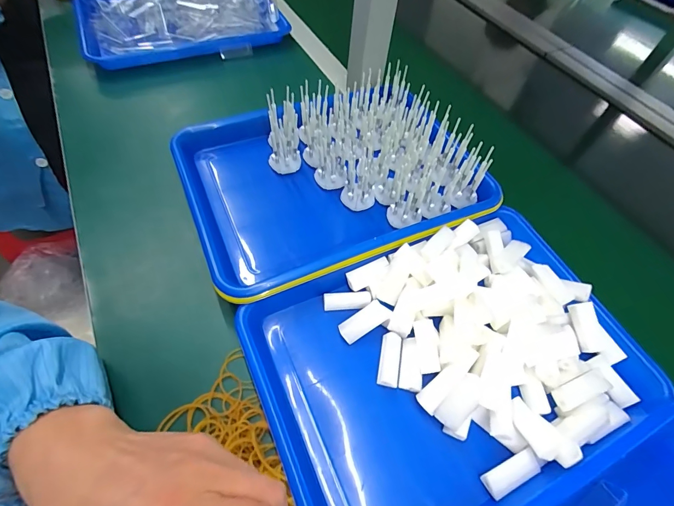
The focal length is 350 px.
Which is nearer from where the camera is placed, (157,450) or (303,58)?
(157,450)

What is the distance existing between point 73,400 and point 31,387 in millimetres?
25

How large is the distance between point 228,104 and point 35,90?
54.1 cm

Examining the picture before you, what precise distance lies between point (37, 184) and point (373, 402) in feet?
3.024

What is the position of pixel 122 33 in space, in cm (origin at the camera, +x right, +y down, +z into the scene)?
(-36.2, -37.0, 59.8)

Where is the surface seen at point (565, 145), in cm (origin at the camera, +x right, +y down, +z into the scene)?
(82.1, -38.3, 127.1)

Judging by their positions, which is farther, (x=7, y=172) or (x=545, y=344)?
(x=7, y=172)

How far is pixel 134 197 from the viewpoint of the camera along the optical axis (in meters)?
0.421

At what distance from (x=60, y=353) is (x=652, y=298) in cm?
200.1

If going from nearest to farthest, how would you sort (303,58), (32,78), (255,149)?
(255,149) → (303,58) → (32,78)

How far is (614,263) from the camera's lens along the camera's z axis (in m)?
1.544

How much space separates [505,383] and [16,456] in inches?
13.15

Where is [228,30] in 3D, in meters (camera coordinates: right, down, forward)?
(-0.180, -0.369, 0.588)

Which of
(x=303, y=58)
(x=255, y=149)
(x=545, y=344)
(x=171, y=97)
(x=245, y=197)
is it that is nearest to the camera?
(x=545, y=344)

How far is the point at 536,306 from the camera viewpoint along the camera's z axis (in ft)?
1.085

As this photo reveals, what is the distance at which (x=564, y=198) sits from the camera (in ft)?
4.913

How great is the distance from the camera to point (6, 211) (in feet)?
2.963

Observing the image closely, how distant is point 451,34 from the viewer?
149.1cm

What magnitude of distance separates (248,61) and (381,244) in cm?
45.2

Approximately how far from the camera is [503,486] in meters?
0.273

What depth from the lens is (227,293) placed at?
0.316m

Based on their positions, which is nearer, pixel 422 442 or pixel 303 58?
pixel 422 442

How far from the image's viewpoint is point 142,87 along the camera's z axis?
0.558 meters
